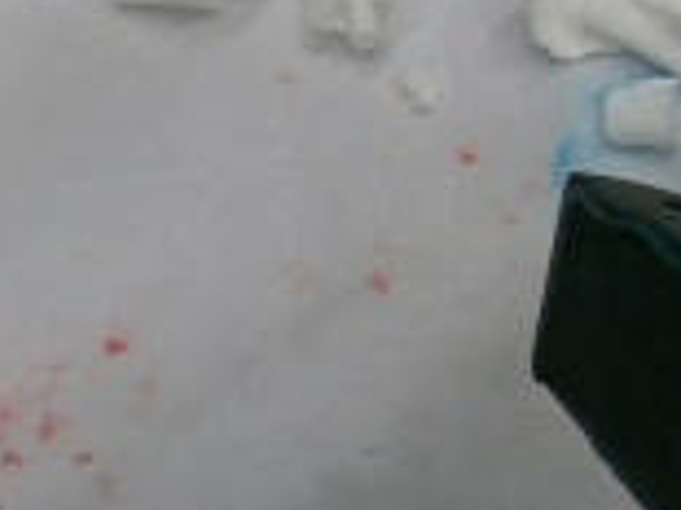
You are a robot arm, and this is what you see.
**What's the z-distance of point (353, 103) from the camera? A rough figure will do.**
about 19 cm

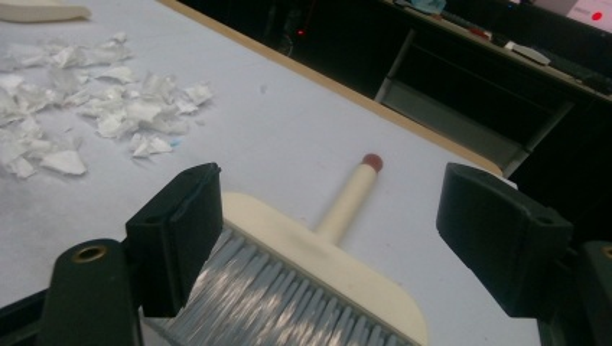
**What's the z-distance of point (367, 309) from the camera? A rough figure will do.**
about 19 cm

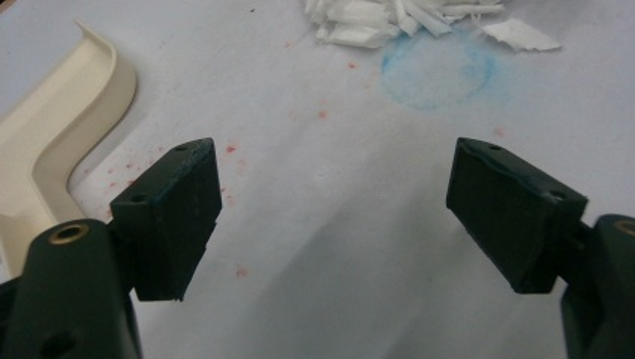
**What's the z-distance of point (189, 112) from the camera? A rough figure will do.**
about 17 cm

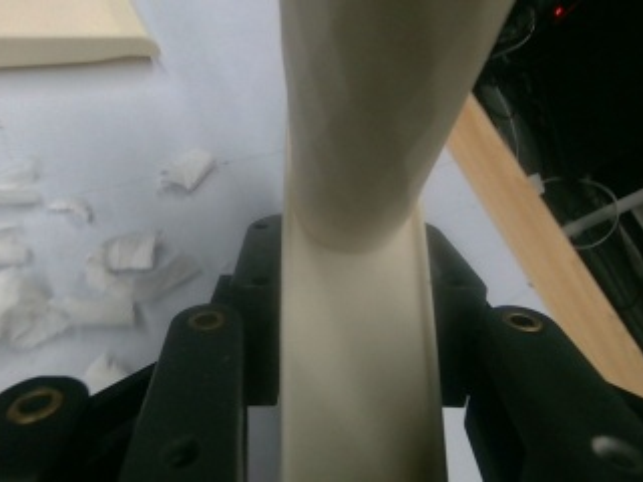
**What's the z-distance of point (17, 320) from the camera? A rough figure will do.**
about 14 cm

